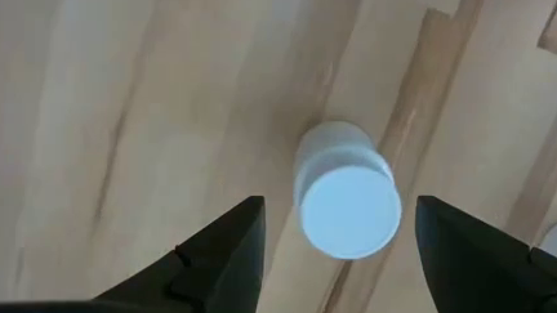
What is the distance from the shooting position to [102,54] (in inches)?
8.02

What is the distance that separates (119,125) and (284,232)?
0.325 feet

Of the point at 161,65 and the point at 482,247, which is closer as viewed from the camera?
the point at 482,247

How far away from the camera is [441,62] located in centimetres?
19.5

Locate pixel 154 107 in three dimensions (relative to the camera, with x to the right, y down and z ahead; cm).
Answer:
(-6.0, -2.4, 20.9)

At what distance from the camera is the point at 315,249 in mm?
224

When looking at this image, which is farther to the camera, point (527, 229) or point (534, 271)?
point (527, 229)

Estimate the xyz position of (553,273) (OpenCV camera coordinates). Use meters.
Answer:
(0.044, 0.019, 0.064)

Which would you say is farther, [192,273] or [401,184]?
[401,184]

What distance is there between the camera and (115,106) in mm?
210

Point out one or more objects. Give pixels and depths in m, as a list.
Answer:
- white pill bottle (347, 204): 0.143 m

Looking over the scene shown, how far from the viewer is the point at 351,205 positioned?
14.3 cm

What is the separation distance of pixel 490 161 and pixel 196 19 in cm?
16.1

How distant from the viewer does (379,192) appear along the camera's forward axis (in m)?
0.142

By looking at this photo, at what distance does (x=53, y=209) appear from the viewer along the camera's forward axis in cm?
22.6

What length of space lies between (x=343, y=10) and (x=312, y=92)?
0.132ft

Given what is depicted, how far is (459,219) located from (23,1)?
21.0 centimetres

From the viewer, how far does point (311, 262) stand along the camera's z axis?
0.743 feet
